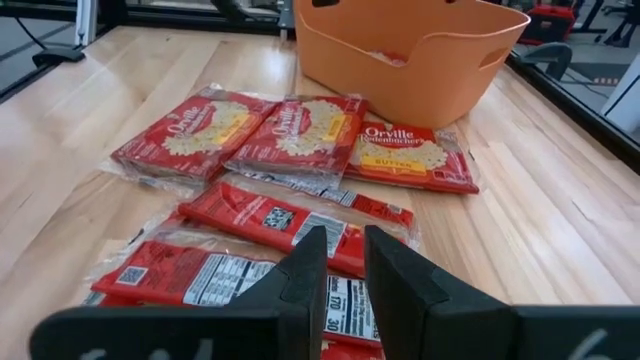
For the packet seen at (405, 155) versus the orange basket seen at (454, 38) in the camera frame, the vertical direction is down.
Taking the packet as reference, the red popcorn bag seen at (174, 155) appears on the left side in the photo.
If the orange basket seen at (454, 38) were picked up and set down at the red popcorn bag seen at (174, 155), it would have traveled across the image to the left.
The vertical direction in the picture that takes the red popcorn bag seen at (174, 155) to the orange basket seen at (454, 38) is up.
